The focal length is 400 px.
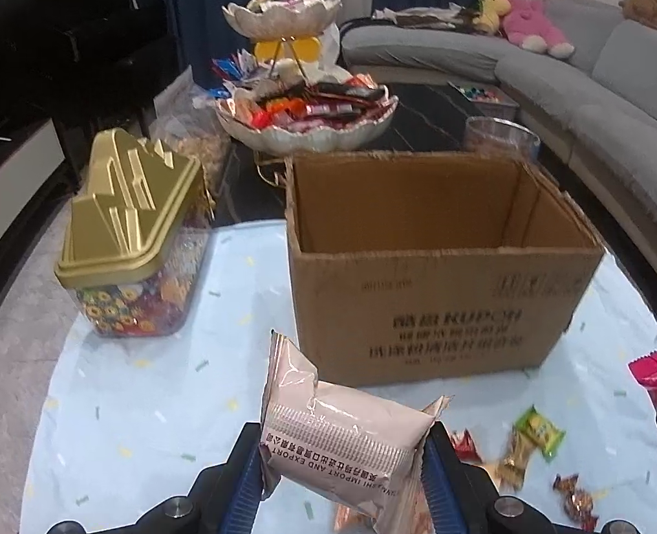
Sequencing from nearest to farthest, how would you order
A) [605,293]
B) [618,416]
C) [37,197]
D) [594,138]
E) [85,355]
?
[618,416] < [85,355] < [605,293] < [594,138] < [37,197]

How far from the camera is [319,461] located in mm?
96

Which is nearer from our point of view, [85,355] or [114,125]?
[85,355]

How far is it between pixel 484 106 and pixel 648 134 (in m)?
0.811

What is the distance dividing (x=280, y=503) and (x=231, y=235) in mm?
347

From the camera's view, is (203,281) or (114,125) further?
(114,125)

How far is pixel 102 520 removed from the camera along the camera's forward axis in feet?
0.791

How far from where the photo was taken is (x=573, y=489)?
0.794 ft

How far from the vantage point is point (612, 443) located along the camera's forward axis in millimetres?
276

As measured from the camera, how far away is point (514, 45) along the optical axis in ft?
6.167

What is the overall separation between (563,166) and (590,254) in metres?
1.471

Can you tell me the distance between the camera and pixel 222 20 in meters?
2.143

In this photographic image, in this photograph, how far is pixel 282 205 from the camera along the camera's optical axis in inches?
22.62

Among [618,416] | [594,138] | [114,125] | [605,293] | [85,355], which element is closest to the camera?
[618,416]

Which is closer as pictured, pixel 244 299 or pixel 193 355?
pixel 193 355

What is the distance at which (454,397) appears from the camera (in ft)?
1.075

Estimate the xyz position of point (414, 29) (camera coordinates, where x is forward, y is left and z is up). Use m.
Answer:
(1.802, -0.428, 1.274)

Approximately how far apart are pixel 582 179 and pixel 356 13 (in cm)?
189.0

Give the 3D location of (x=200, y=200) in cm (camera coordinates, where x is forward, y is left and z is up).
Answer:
(47.2, 15.7, 8.5)

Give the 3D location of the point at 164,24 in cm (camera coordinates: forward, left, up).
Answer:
(212.7, 107.3, 164.8)

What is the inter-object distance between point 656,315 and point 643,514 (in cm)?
102.6

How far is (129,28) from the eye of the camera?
168.2 cm

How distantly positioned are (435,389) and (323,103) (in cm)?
42.8
